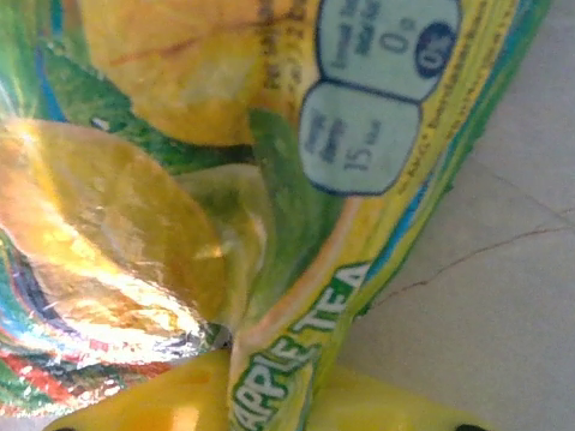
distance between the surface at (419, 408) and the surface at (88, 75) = 2.5 in
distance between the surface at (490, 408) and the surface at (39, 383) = 3.5 in
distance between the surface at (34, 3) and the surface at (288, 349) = 2.0 in
